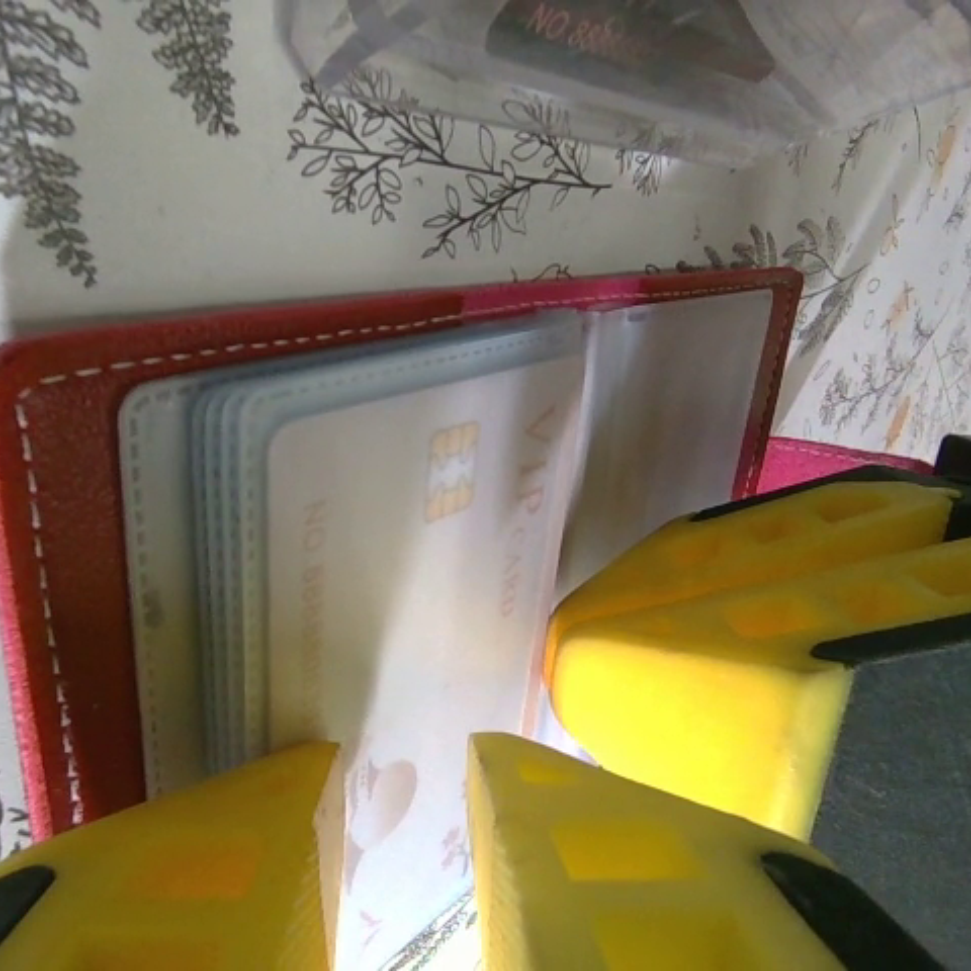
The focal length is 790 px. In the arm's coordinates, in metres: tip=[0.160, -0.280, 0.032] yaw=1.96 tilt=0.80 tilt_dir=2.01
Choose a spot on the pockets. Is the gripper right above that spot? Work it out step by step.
Pockets: at (185, 589)
Going straight down, the gripper lands at: (365, 746)
Error right in the picture: about -0.019 m
Error up in the picture: about 0.030 m
Picture right, in the arm's axes = (cos(yaw), sin(yaw)) = (cos(1.96), sin(1.96)) = (-0.379, 0.925)
Picture up, in the arm's axes = (-sin(yaw), cos(yaw)) = (-0.925, -0.379)
Move = error right * picture right + error up * picture up = -0.019 * (-0.379, 0.925) + 0.030 * (-0.925, -0.379) = (-0.021, -0.029) m
New position = tip + move = (0.160, -0.280) + (-0.021, -0.029) = (0.139, -0.309) m
Length of the move = sqrt((-0.021)^2 + (-0.029)^2) = 0.036 m
Lined up (within 0.02 m)? 0.036 >= 0.02, so no
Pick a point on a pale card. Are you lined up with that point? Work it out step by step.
Pale card: at (425, 547)
Going straight down, the gripper lands at: (365, 746)
Error right in the picture: about 0.010 m
Error up in the picture: about 0.025 m
Picture right, in the arm's axes = (cos(yaw), sin(yaw)) = (cos(1.96), sin(1.96)) = (-0.379, 0.925)
Picture up, in the arm's axes = (-sin(yaw), cos(yaw)) = (-0.925, -0.379)
Move = error right * picture right + error up * picture up = 0.010 * (-0.379, 0.925) + 0.025 * (-0.925, -0.379) = (-0.027, 0.000) m
New position = tip + move = (0.160, -0.280) + (-0.027, 0.000) = (0.133, -0.280) m
Length of the move = sqrt((-0.027)^2 + 0.000^2) = 0.027 m
Lined up (within 0.02 m)? 0.027 >= 0.02, so no
